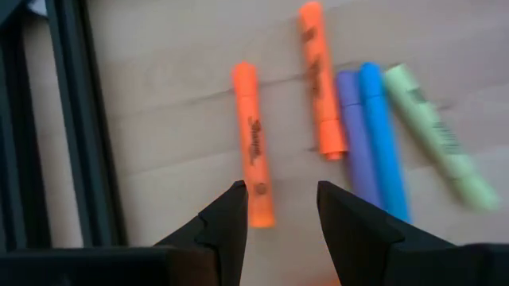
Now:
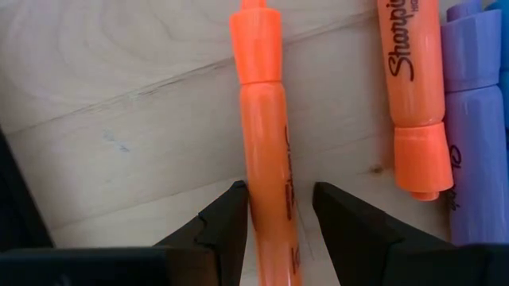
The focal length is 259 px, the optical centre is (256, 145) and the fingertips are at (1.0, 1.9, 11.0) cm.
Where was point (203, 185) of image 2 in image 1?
[214, 154]
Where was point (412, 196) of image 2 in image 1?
[327, 157]
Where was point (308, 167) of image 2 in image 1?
[274, 145]
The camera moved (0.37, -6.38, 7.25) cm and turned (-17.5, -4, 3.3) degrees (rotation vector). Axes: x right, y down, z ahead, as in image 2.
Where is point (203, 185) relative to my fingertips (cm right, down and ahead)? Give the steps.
Match in image 1: (214, 154)
Lens distortion: small
Corrected for the turn = (214, 154) rotated by (17.5, 4, -3.3) degrees = (230, 75)
Parallax in y = 75 - 185 = -110 px
Pixels from centre = 75 - 145 = -70 px
Depth = (focal length * move down - pixels from centre * move ahead) / parallax = (259 * (-6.38) - (-70) * 7.25) / (-110) = (-1652.42 - (-507.5)) / (-110) = -1144.92 / (-110) = 10.4 cm
Right of the camera = (x - centre x) * depth / focal length = (203 - 256) * 10.4 / 259 = -2.1 cm
Down from the camera = (y - centre y) * depth / focal length = (185 - 145) * 10.4 / 259 = 1.6 cm
Offset = (right, down, depth) - fingertips = (-2.1, 1.6, 10.4) - (1.0, 1.9, 11.0) = (-3.1, -0.3, -0.6) cm
If I closed now, would that point be between the fingertips? maybe
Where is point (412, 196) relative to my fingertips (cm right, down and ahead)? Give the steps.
Match in image 1: (327, 157)
Lens distortion: small
Corrected for the turn = (327, 157) rotated by (17.5, 4, -3.3) degrees = (348, 71)
Parallax in y = 71 - 196 = -125 px
Pixels from centre = 71 - 145 = -74 px
Depth = (focal length * move down - pixels from centre * move ahead) / parallax = (259 * (-6.38) - (-74) * 7.25) / (-125) = (-1652.42 - (-536.5)) / (-125) = -1115.92 / (-125) = 8.9 cm
Right of the camera = (x - centre x) * depth / focal length = (412 - 256) * 8.9 / 259 = 5.4 cm
Down from the camera = (y - centre y) * depth / focal length = (196 - 145) * 8.9 / 259 = 1.8 cm
Offset = (right, down, depth) - fingertips = (5.4, 1.8, 8.9) - (1.0, 1.9, 11.0) = (4.4, -0.1, -2.1) cm
If I closed now, would that point be between the fingertips? maybe
